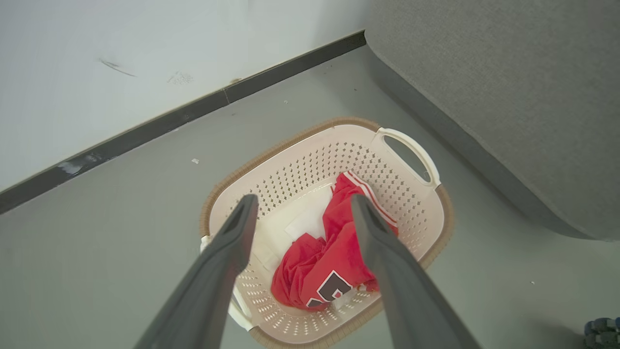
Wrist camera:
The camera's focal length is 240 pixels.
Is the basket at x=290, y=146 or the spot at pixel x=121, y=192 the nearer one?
The basket at x=290, y=146 is in front.

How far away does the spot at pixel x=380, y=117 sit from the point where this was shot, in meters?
0.556m or so.

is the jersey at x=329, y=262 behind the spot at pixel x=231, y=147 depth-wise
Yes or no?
no

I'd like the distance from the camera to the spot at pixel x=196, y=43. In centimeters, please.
The depth is 41.4cm.

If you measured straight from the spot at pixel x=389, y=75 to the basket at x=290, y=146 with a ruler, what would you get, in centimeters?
Straight line: 27.4cm.

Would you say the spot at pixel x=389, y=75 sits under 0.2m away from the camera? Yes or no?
no

